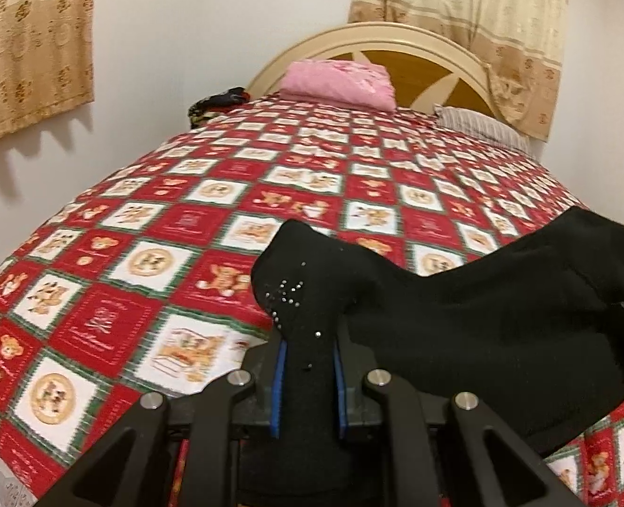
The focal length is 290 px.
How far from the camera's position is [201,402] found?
0.212ft

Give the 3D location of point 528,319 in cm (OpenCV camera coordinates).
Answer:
(12.1, 3.8, 12.5)

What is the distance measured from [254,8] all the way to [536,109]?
1.944m

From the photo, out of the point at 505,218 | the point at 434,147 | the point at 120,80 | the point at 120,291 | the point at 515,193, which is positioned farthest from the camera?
the point at 120,80

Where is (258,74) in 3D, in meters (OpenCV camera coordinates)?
(-0.338, -1.134, 1.559)

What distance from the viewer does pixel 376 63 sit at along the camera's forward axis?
1406 mm

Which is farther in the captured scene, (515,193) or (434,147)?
(434,147)

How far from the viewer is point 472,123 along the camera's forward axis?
1.263 m

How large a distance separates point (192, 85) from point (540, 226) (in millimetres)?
2080

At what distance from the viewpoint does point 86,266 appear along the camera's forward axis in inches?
10.76

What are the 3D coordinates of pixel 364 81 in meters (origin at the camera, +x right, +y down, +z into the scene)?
(0.259, -0.839, 1.219)

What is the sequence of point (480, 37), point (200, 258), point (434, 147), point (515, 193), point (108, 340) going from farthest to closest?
point (480, 37) → point (434, 147) → point (515, 193) → point (200, 258) → point (108, 340)

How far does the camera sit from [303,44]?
1.414 meters

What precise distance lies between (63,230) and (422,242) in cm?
54.9

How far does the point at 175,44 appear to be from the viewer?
53.14 inches

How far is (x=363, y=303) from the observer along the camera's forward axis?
12.7cm

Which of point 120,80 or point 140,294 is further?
point 120,80

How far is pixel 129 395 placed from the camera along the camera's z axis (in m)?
0.177

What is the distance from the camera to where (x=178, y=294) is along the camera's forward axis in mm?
269

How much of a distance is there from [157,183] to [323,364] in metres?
0.491

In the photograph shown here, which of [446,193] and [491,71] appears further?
[491,71]

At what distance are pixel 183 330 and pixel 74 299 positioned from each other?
0.142 meters

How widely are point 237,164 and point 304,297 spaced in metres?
0.491
